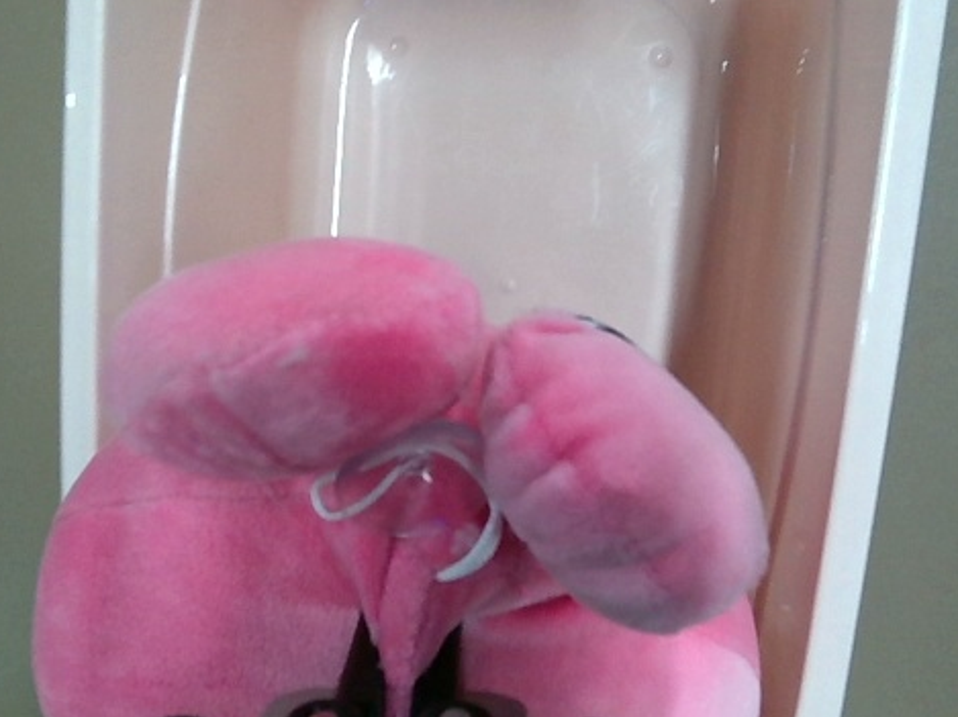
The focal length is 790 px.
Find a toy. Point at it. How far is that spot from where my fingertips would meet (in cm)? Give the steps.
Where the fingertips would meet: at (414, 664), depth ≈ 16.4 cm
Toy: at (342, 450), depth ≈ 13.3 cm
Ahead = object depth - fingertip depth = 13.3 - 16.4 = -3.1 cm
Right of the fingertips ≈ -1.0 cm
Down from the fingertips ≈ -4.7 cm
Straight-line distance = √(ahead² + right² + down²) = √((-3.1)² + (-1.0)² + (-4.7)²) = 5.7 cm
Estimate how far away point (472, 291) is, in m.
0.145
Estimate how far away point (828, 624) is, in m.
0.224
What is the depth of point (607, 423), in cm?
12.4
